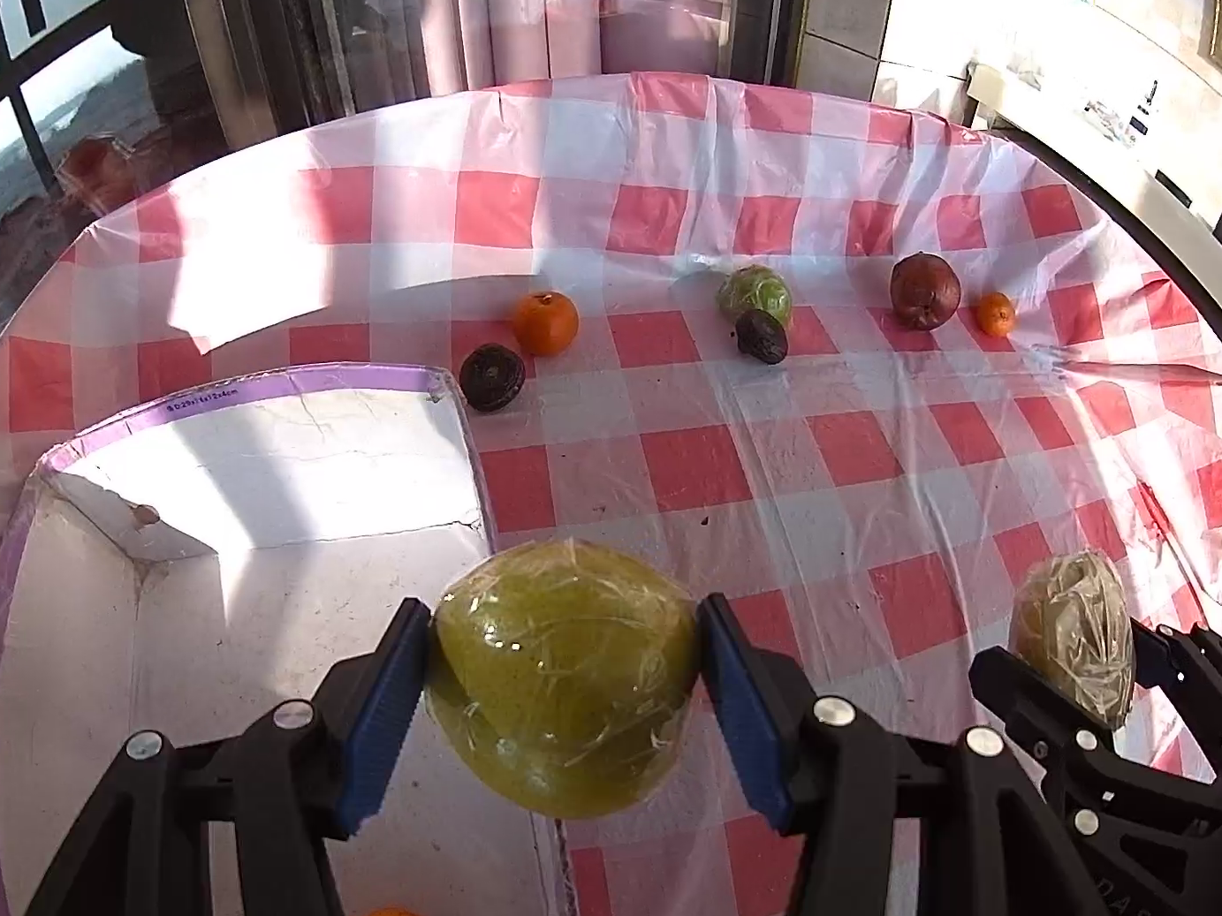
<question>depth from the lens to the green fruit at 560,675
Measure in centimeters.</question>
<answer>9.3 centimeters</answer>
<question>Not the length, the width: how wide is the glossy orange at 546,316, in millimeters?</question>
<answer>44 millimeters</answer>
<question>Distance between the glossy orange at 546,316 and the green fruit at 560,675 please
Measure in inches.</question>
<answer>11.2 inches</answer>
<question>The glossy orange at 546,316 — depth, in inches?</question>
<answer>13.5 inches</answer>
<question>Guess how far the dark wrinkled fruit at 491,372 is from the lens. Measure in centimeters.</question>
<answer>32.9 centimeters</answer>
